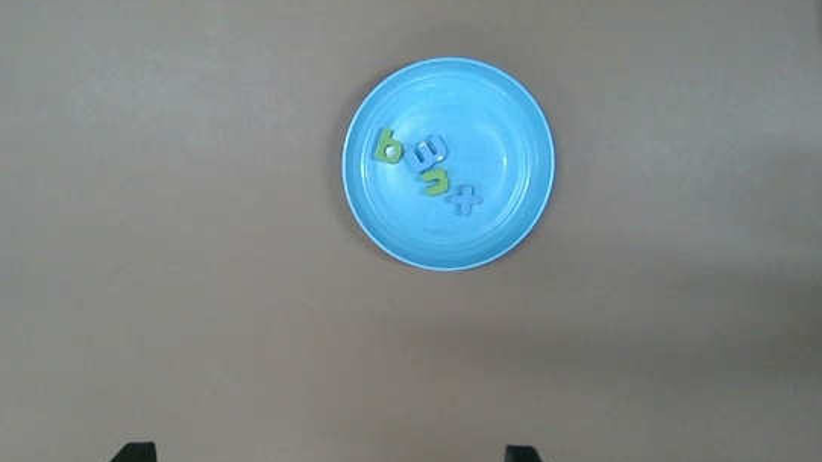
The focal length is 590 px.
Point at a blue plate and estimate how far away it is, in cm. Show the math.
Pixel: (448, 155)
Edge pixels: (448, 58), (448, 270)
Span in pixels = 270 - 58 = 212 px
True span ≈ 19.9 cm
Distance = focal length · true span / span in pixels = 590 · 19.9 / 212 = 55.4 cm
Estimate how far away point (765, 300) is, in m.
0.59
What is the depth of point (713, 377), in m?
0.60
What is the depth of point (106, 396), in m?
0.62
